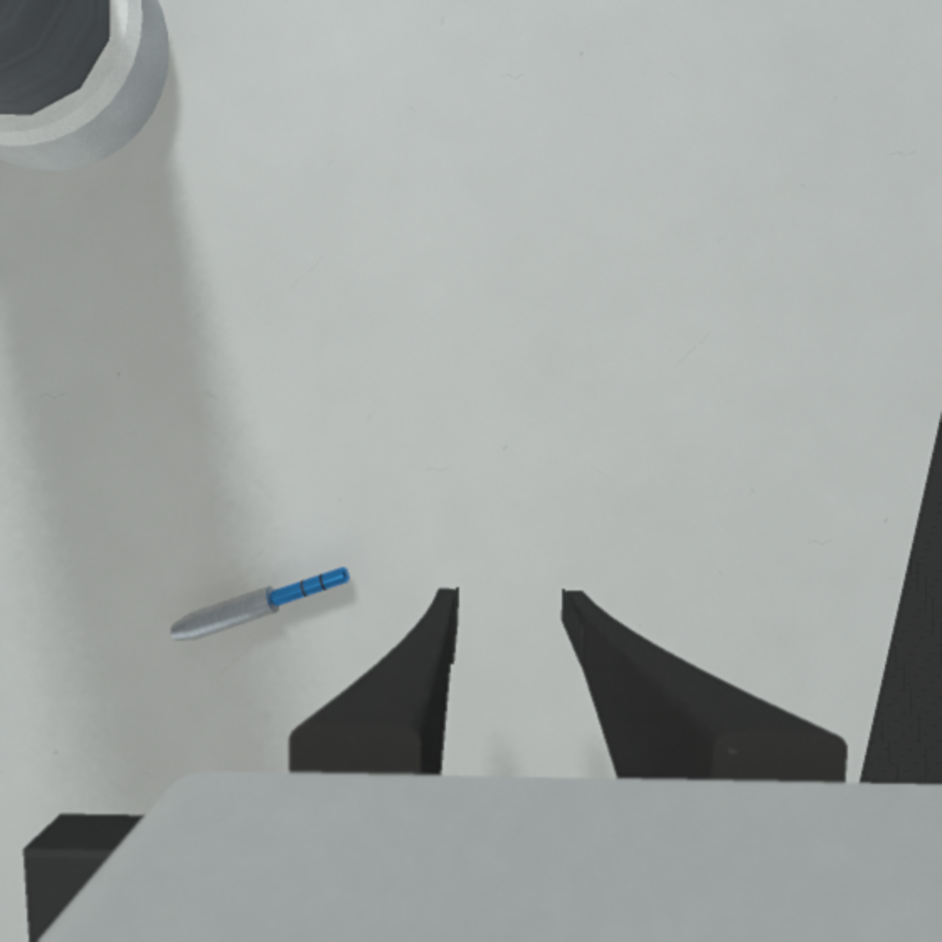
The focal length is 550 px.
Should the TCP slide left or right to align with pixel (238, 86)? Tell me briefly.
Relative to my fingers, pixel (238, 86) is on my left.
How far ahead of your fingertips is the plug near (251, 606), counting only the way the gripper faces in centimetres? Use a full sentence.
The axial distance from the jaws to the plug near (251, 606) is 4 centimeters.
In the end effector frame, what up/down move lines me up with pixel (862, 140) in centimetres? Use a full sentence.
From the hand camera's perspective, pixel (862, 140) is offset from the gripper centerline by 16 centimeters up.
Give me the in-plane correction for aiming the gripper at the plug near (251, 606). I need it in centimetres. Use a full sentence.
In the plane perpendicular to the gripper's axis, the tool must move to align with the plug near (251, 606) by 9 centimeters to the left and 2 centimeters down.
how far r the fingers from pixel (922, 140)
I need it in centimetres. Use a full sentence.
The gap between the jaw tips and pixel (922, 140) is about 23 centimeters.
